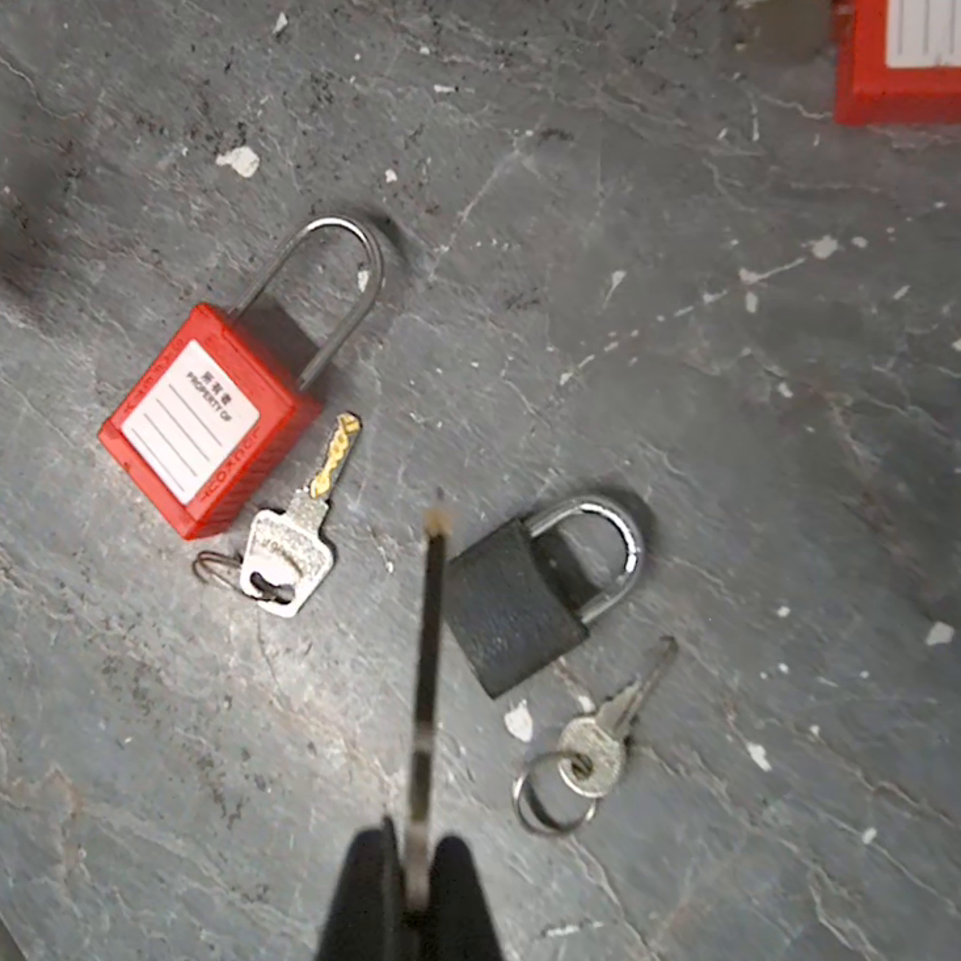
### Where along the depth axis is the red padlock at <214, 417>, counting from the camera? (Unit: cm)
In this image, the depth of the red padlock at <214, 417> is roughly 22.6 centimetres.

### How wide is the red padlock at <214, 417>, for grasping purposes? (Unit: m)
For the red padlock at <214, 417>, the width is 0.041 metres.

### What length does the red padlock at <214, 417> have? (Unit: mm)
Taking its longest dimension, the red padlock at <214, 417> measures about 89 millimetres.

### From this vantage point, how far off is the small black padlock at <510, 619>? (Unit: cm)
The small black padlock at <510, 619> is at a depth of 21.0 centimetres.

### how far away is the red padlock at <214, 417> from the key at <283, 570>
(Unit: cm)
From the key at <283, 570> to the red padlock at <214, 417> it is 4.4 centimetres.

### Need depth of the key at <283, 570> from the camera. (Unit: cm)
The key at <283, 570> has a depth from the camera of 23.7 centimetres.

